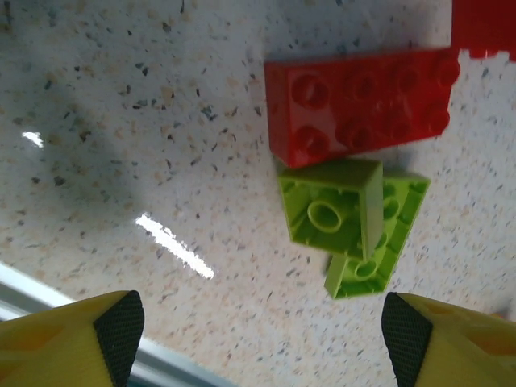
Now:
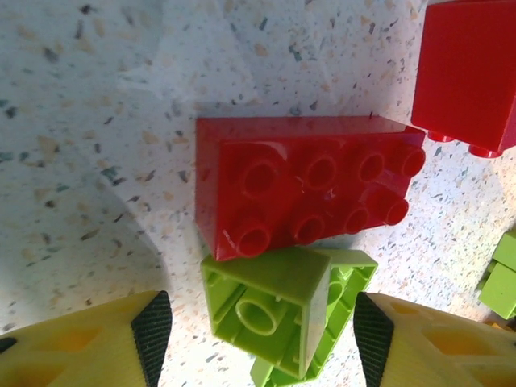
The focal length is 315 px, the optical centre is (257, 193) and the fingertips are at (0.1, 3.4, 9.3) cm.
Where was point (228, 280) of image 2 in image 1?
[299, 187]
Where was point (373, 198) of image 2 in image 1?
[415, 112]
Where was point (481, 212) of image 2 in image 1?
out of view
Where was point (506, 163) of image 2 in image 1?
out of view
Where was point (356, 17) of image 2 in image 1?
out of view
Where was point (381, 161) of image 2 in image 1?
[417, 75]
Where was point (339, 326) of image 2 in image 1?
[399, 242]
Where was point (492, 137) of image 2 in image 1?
out of view
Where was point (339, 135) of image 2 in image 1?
[378, 56]
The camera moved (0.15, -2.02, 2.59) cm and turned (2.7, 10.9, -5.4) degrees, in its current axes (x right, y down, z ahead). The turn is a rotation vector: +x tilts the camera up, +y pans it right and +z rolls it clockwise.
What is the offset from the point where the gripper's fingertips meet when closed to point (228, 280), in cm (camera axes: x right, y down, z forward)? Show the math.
Same point in image 1: (299, 187)
Lens distortion: small
With the camera's turn undone = (299, 187) rotated by (-2.7, -10.9, 5.4) degrees = (239, 203)
Shift in y = 203 − 280 = -77 px
Pixels from centre = 203 − 193 = 10 px
Depth = (focal length × move down − pixels from centre × move ahead) ÷ shift = (315 × (-2.02) − 10 × 2.59) ÷ (-77) = (-636.3 − 25.9) ÷ (-77) = -662.2 ÷ (-77) = 8.6 cm
Right of the camera = (x − centre x) × depth ÷ focal length = (228 − 257) × 8.6 ÷ 315 = -0.8 cm
Down from the camera = (y − centre y) × depth ÷ focal length = (280 − 193) × 8.6 ÷ 315 = 2.4 cm
From the fingertips = (right, down, depth) − fingertips = (-0.8, 2.4, 8.6) − (0.1, 3.4, 9.3) = (-0.9, -1.0, -0.7) cm
Between the fingers? maybe
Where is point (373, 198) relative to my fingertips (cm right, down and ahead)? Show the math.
Same point in image 1: (415, 112)
Lens distortion: small
With the camera's turn undone = (415, 112) rotated by (-2.7, -10.9, 5.4) degrees = (350, 144)
Shift in y = 144 − 198 = -54 px
Pixels from centre = 144 − 193 = -49 px
Depth = (focal length × move down − pixels from centre × move ahead) ÷ shift = (315 × (-2.02) − (-49) × 2.59) ÷ (-54) = (-636.3 − (-126.91)) ÷ (-54) = -509.39 ÷ (-54) = 9.4 cm
Right of the camera = (x − centre x) × depth ÷ focal length = (373 − 257) × 9.4 ÷ 315 = 3.5 cm
Down from the camera = (y − centre y) × depth ÷ focal length = (198 − 193) × 9.4 ÷ 315 = 0.1 cm
From the fingertips = (right, down, depth) − fingertips = (3.5, 0.1, 9.4) − (0.1, 3.4, 9.3) = (3.4, -3.3, 0.1) cm
Between the fingers? no
